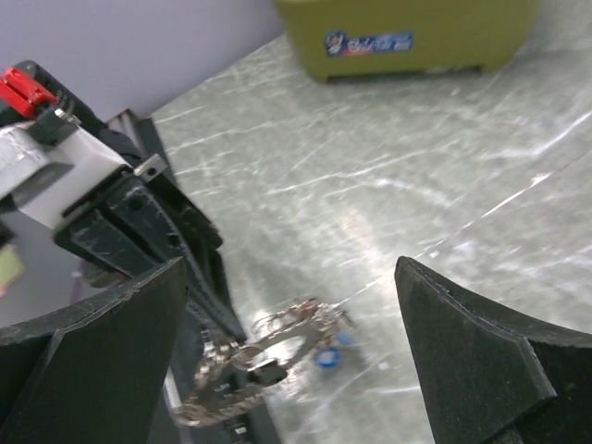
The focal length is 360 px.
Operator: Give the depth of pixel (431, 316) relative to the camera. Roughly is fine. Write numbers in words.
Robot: four inches
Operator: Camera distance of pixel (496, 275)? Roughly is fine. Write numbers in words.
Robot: sixteen inches
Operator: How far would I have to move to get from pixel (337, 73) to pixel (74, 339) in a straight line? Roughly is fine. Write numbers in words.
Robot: twenty-two inches
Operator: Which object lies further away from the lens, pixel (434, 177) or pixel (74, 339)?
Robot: pixel (434, 177)
